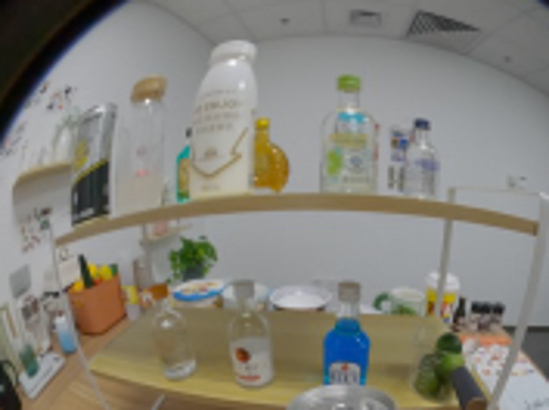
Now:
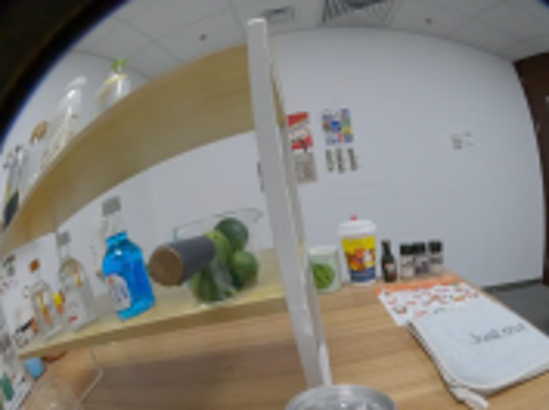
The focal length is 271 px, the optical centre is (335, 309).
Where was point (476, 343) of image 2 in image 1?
[528, 409]
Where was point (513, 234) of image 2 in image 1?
[543, 281]
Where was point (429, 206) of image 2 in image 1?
[474, 241]
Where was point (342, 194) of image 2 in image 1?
hidden
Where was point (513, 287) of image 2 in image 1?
[533, 330]
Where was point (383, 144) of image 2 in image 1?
[444, 172]
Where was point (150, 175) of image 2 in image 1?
hidden
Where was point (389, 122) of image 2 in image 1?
[454, 152]
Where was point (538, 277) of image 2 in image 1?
out of view
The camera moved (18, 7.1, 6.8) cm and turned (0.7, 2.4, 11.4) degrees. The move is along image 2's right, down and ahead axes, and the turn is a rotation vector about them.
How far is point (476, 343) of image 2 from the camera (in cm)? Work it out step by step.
Match in image 1: (528, 409)
Lens distortion: too large to triangulate
Depth by eye ≈ 31.8 cm
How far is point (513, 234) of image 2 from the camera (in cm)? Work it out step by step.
Match in image 1: (543, 281)
Lens distortion: too large to triangulate
Depth by eye ≈ 205.5 cm
